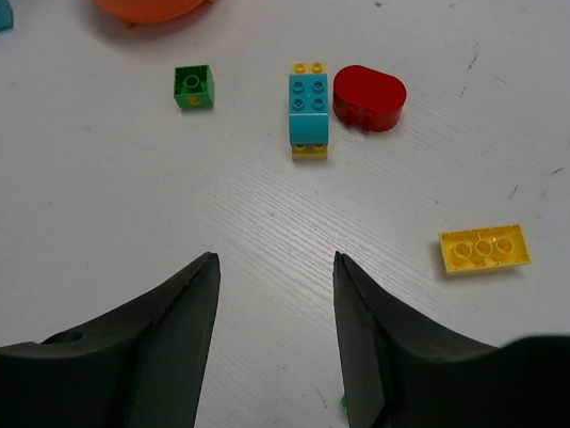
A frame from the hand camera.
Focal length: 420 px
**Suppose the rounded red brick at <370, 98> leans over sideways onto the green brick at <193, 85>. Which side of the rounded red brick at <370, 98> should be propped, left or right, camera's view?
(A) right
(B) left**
B

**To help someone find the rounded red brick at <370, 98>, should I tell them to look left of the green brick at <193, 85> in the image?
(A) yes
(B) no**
B

